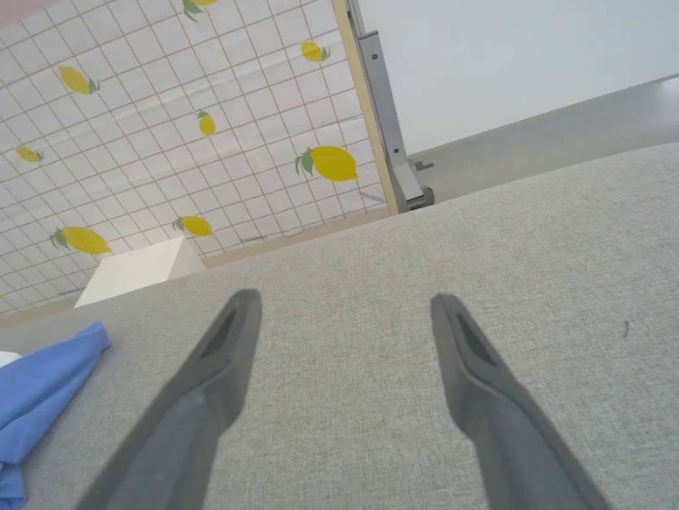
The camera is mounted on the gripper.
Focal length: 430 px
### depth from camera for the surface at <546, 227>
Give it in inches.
Approx. 12.8 in.

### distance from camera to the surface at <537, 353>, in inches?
Approx. 9.5 in.

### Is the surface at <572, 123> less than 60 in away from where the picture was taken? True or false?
True.

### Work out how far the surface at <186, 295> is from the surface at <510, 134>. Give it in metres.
Approx. 0.869 m.

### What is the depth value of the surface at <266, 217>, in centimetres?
Approx. 90.1 cm.

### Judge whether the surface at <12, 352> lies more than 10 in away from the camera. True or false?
True.

